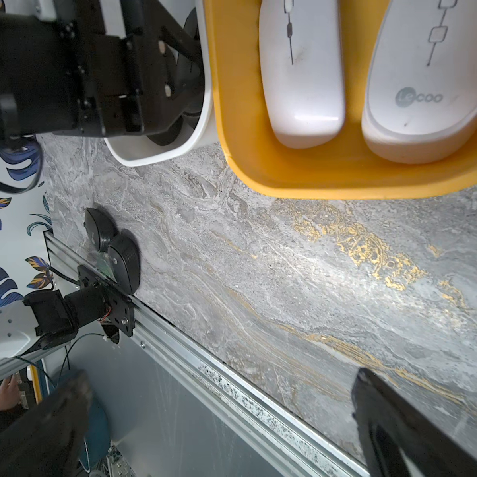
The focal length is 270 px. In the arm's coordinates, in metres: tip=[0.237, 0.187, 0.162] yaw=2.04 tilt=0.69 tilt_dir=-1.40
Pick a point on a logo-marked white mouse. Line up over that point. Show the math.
Logo-marked white mouse: pixel (433, 82)
Going straight down, the gripper lands at: (348, 257)
Offset right in the picture ≈ 0.037 m
Offset up in the picture ≈ 0.107 m
Picture right, in the arm's axes = (cos(yaw), sin(yaw)) = (cos(2.04), sin(2.04)) = (-0.452, 0.892)
Picture up, in the arm's axes = (-sin(yaw), cos(yaw)) = (-0.892, -0.452)
Move = offset right · picture right + offset up · picture up = 0.037 · (-0.452, 0.892) + 0.107 · (-0.892, -0.452) = (-0.112, -0.015) m
New position = tip + move = (0.237, 0.187) + (-0.112, -0.015) = (0.125, 0.172) m
Length of the move = √((-0.112)² + (-0.015)²) = 0.113 m
Lined up before the move (within 0.02 m)? 0.113 ≥ 0.02, so no
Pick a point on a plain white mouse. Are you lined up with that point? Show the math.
Plain white mouse: pixel (301, 74)
Going straight down, the gripper lands at: (348, 257)
Offset right in the picture ≈ -0.034 m
Offset up in the picture ≈ 0.120 m
Picture right, in the arm's axes = (cos(yaw), sin(yaw)) = (cos(2.04), sin(2.04)) = (-0.452, 0.892)
Picture up, in the arm's axes = (-sin(yaw), cos(yaw)) = (-0.892, -0.452)
Move = offset right · picture right + offset up · picture up = -0.034 · (-0.452, 0.892) + 0.120 · (-0.892, -0.452) = (-0.092, -0.085) m
New position = tip + move = (0.237, 0.187) + (-0.092, -0.085) = (0.145, 0.102) m
Length of the move = √((-0.092)² + (-0.085)²) = 0.125 m
Lined up (within 0.02 m)? 0.125 ≥ 0.02, so no
